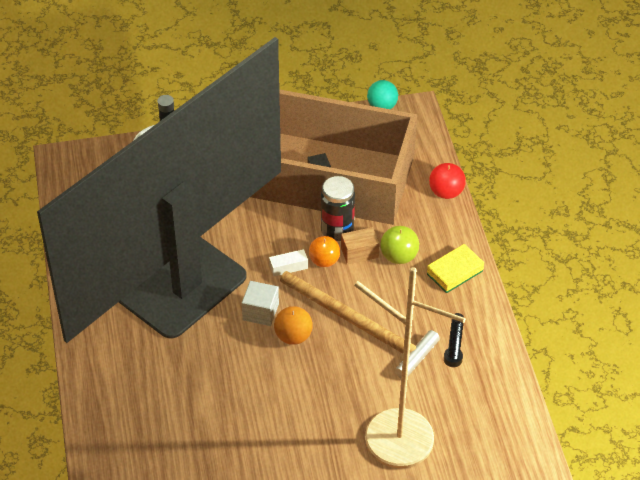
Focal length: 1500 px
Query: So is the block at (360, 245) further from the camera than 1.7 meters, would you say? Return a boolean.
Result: true
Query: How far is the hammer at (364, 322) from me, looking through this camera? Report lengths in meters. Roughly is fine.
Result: 2.8 meters
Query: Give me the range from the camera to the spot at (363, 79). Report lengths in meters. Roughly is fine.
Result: 4.5 meters
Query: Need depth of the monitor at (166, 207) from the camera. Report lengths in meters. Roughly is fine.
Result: 2.7 meters
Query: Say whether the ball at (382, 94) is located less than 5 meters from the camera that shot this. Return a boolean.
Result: true
